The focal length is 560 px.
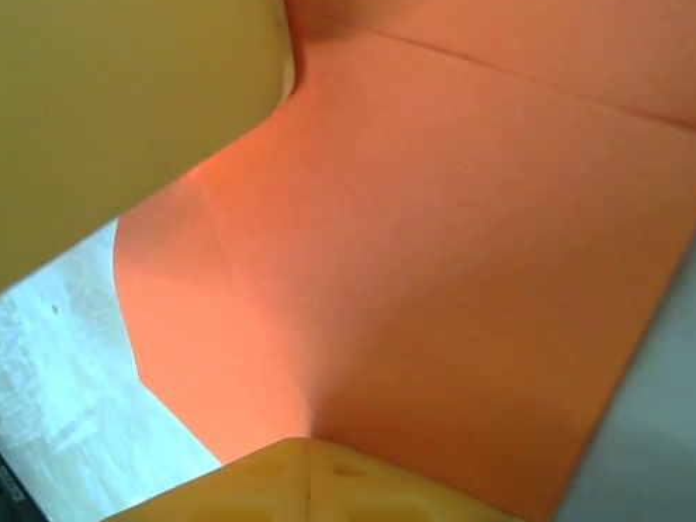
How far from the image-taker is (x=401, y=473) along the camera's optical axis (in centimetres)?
7.7

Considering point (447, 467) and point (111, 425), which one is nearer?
point (447, 467)

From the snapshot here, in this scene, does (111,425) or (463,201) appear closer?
(463,201)

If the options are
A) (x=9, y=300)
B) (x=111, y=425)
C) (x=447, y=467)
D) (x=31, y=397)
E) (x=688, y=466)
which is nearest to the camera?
(x=688, y=466)

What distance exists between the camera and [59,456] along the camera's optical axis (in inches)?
9.42

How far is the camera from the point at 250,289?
9.2cm

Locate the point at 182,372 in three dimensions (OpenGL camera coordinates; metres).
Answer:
(-0.037, -0.024, -0.119)

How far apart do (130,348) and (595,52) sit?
0.126 meters

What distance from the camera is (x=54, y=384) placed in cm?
20.5

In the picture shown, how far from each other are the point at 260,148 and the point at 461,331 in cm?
3.8

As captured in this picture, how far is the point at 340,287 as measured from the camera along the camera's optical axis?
0.076 m

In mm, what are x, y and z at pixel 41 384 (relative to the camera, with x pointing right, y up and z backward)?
(-127, -51, -219)

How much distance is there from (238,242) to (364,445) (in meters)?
0.037

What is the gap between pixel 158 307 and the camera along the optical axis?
118 mm

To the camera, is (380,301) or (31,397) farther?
(31,397)

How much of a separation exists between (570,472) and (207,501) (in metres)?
0.043

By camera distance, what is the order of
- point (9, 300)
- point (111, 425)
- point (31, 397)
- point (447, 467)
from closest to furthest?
point (447, 467) → point (111, 425) → point (9, 300) → point (31, 397)

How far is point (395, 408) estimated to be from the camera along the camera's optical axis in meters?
0.076

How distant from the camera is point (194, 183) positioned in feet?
0.305

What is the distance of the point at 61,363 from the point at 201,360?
106 mm

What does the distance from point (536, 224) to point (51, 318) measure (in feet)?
0.566

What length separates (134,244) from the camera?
11.6cm

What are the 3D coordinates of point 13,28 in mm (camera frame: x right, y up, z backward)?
(-20, 14, -31)
